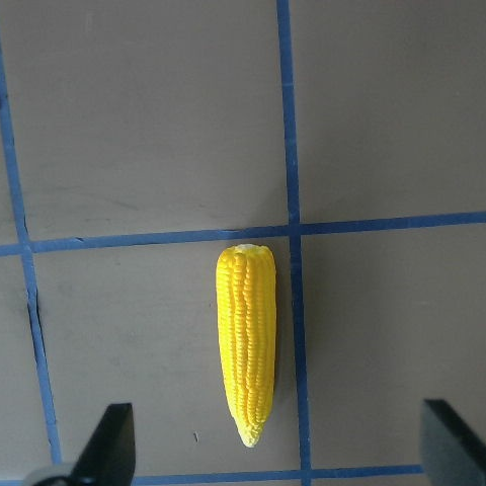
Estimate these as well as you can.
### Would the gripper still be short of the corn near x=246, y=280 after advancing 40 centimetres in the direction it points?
No

